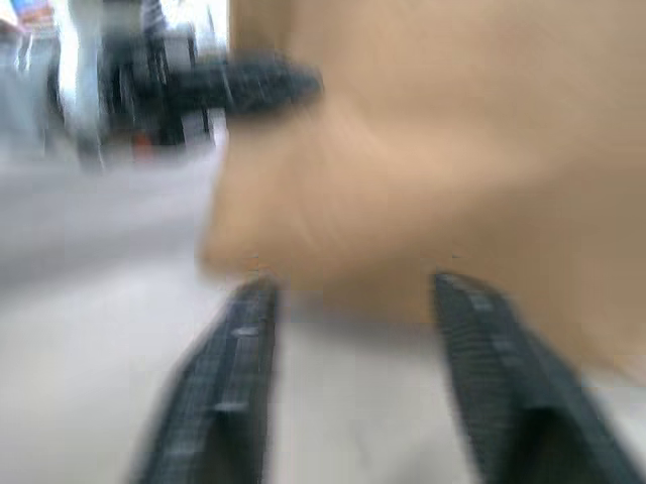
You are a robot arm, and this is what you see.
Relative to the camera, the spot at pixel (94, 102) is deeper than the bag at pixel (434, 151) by 59 mm.
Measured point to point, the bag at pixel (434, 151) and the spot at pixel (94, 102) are 165 mm apart.
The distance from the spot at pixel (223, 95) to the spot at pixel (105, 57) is 59 mm.
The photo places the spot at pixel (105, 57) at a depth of 190 mm.
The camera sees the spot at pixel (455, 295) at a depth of 83 mm.
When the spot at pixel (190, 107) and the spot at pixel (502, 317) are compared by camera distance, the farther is the spot at pixel (190, 107).
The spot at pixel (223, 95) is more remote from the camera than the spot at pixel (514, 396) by 135 mm.
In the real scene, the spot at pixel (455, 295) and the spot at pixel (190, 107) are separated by 176 mm, point to point.
